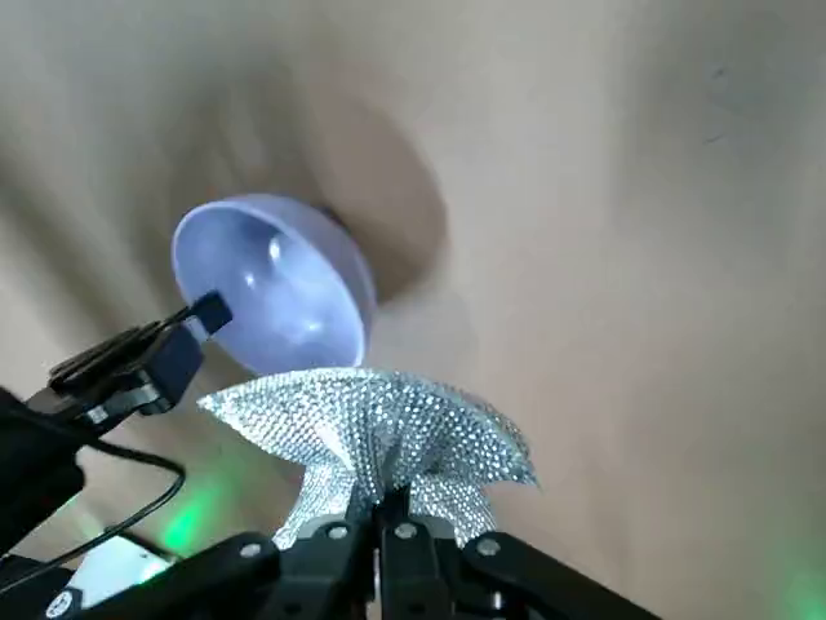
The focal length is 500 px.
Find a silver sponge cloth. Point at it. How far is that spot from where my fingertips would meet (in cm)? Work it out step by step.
Where the fingertips would meet: at (387, 487), depth ~ 15.6 cm
Silver sponge cloth: at (371, 433), depth ~ 13.3 cm
Forward = object depth - fingertip depth = 13.3 - 15.6 = -2.3 cm
Right of the fingertips ~ -0.3 cm
Down from the fingertips ~ -2.2 cm
Distance = sqrt(forward**2 + right**2 + down**2) = sqrt((-2.3)**2 + (-0.3)**2 + (-2.2)**2) = 3.2 cm
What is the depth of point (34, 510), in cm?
23.7
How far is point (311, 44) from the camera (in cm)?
25.6
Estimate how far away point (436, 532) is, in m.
0.11
